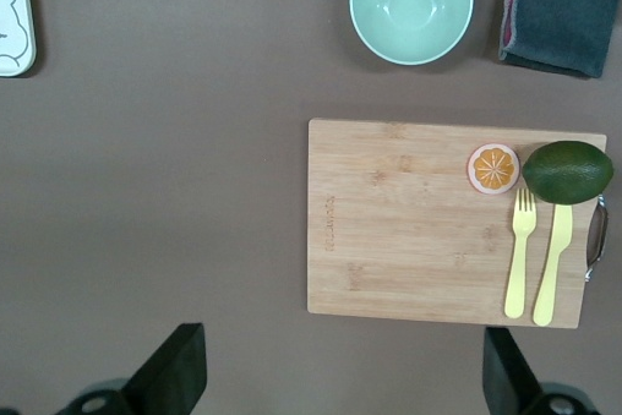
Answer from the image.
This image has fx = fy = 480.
1. Do I correct left or right to get aligned with the cutting board at [402, 218]? Tell me briefly.
The answer is right.
2. Please tell me the depth of the cutting board at [402, 218] as seen from the camera. Tell me briefly.
Close to 54.7 cm.
